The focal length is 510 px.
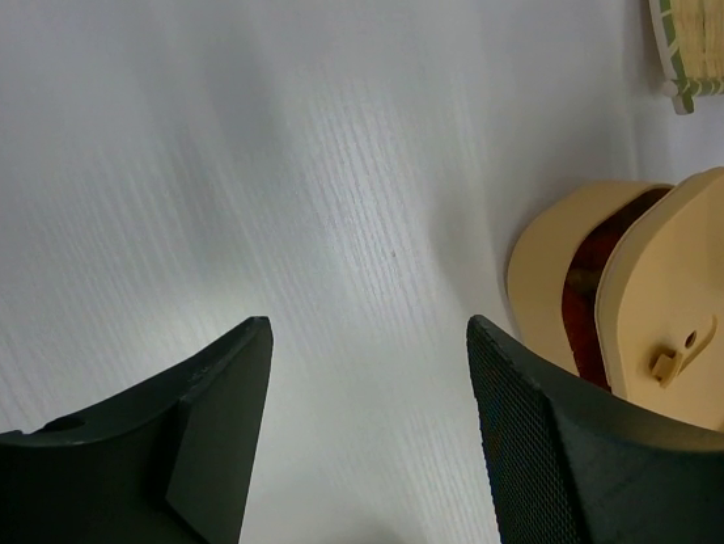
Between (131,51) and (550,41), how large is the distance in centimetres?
19.1

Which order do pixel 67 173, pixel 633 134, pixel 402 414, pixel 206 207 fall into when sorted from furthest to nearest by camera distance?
pixel 633 134 → pixel 402 414 → pixel 206 207 → pixel 67 173

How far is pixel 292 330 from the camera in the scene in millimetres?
226

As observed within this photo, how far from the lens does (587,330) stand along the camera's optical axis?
0.233 meters

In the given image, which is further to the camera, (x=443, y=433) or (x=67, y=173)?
(x=443, y=433)

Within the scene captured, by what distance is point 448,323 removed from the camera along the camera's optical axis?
0.865 ft

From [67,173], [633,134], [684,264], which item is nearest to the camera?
[67,173]

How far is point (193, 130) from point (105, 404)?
128 mm

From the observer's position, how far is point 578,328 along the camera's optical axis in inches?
9.15

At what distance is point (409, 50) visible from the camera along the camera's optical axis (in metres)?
0.218

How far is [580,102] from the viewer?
0.872ft

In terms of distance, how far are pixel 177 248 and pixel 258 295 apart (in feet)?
0.127

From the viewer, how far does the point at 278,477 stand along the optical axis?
0.241 metres

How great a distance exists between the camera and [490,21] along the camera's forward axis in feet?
0.758

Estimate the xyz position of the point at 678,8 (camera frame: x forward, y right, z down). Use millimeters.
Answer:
(268, 169, -141)

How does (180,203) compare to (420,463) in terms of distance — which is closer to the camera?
(180,203)

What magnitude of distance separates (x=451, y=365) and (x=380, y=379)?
4.2 centimetres

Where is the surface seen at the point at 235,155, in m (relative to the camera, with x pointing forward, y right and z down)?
(0.197, -0.049, -0.045)

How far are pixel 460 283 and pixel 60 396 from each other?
18.2 centimetres

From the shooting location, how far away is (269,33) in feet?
0.628

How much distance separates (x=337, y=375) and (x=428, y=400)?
0.058m

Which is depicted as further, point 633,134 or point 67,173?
point 633,134

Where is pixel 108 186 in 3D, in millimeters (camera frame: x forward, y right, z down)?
(181, -91, -30)
